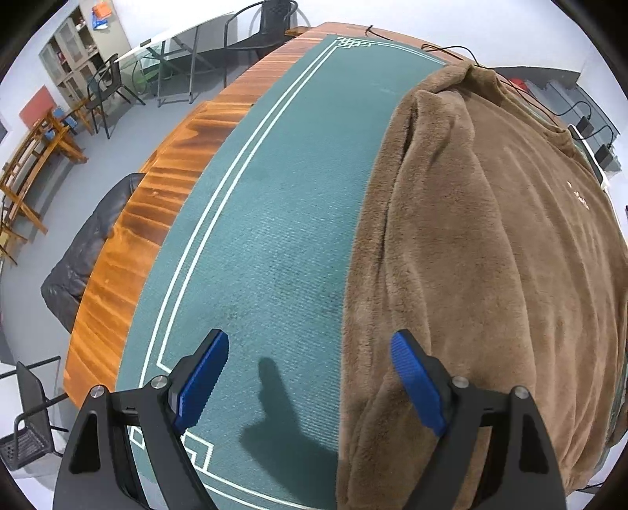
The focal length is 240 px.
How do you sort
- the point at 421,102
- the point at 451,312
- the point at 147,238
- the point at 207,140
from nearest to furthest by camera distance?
the point at 451,312 → the point at 421,102 → the point at 147,238 → the point at 207,140

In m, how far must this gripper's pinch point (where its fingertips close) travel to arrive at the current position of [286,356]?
0.03

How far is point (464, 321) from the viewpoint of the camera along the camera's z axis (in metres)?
0.13

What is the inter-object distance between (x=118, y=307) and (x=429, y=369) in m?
0.23

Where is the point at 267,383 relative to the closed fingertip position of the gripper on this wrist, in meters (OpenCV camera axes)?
(-0.026, 0.038, 0.007)

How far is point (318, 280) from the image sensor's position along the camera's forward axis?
6.26 inches

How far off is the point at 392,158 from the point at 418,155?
2.0cm

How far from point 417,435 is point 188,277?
18.5 cm

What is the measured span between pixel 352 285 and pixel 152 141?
1912mm

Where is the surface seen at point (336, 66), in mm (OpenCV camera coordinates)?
(39, -303, 270)

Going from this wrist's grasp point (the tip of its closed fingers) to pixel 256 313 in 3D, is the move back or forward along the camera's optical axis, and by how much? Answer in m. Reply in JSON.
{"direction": "forward", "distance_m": 0.023}

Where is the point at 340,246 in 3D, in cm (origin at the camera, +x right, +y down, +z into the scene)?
(2.1, -1.5, 16.7)

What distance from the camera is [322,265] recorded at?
163 millimetres

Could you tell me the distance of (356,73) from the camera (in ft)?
0.85

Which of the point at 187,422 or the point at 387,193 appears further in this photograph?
the point at 387,193

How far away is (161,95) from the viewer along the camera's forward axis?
1.56 m

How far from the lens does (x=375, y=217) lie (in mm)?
152

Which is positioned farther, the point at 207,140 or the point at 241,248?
the point at 207,140

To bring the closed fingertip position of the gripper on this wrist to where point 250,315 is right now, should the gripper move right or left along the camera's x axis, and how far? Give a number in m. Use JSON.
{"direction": "left", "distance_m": 0.039}

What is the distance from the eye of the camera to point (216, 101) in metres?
0.25

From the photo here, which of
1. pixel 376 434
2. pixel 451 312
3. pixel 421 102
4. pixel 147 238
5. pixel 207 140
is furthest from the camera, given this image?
pixel 207 140

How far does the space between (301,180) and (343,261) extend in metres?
0.08

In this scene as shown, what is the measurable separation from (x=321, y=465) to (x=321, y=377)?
62 mm

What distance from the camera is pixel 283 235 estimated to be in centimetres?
17.2

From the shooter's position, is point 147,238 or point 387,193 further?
point 147,238

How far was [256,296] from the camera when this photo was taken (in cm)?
15.7

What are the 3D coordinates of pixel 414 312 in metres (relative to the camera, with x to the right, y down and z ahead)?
(0.058, 0.025, 0.124)
